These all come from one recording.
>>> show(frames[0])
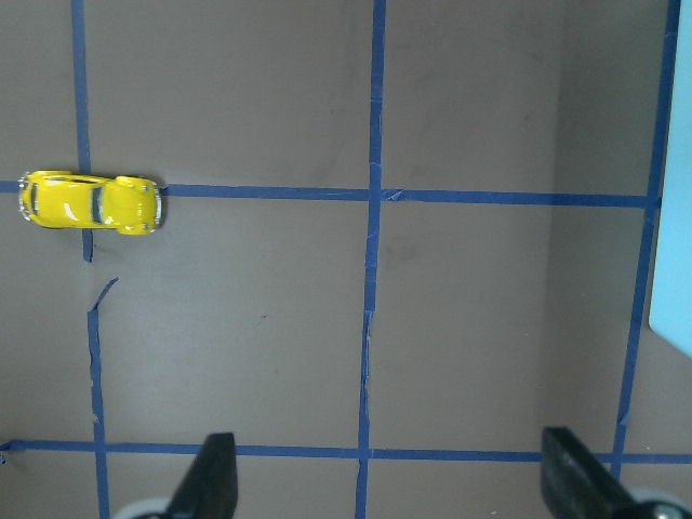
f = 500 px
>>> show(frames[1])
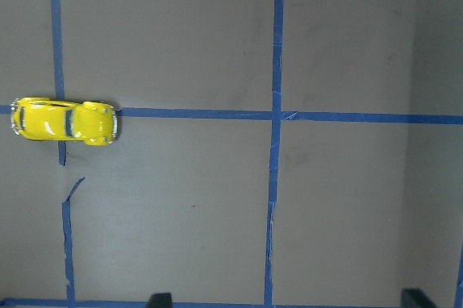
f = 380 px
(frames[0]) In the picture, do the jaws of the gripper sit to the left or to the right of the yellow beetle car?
right
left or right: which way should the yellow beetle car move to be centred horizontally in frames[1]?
right
